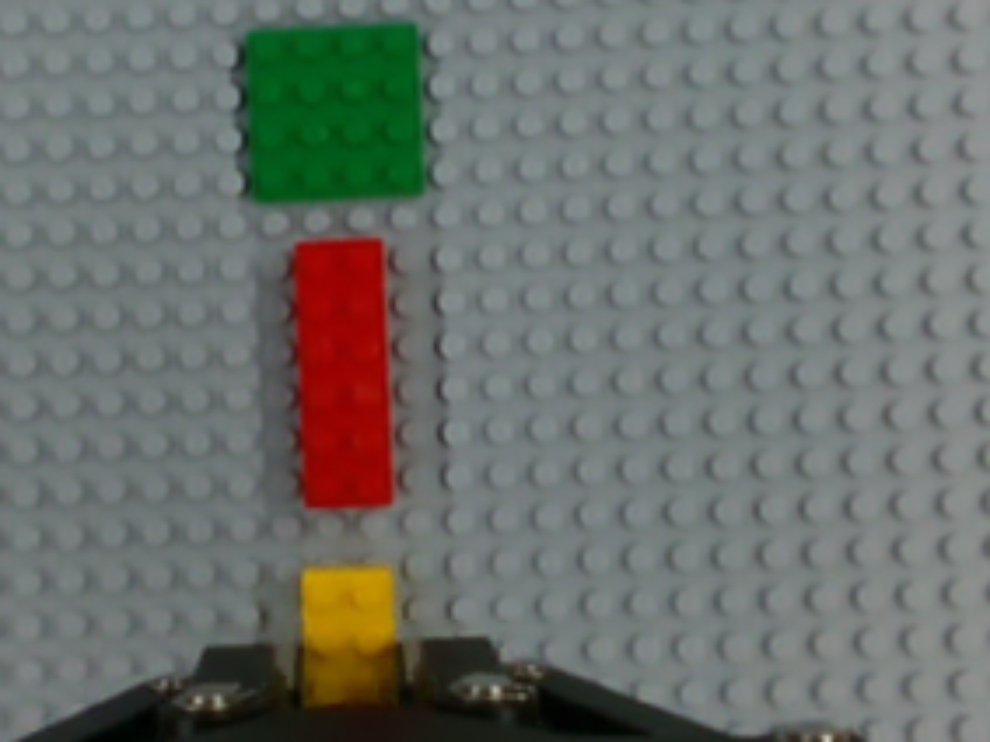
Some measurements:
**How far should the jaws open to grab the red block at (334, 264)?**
About 15 mm

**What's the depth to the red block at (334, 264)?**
About 281 mm

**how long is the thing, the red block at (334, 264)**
About 46 mm

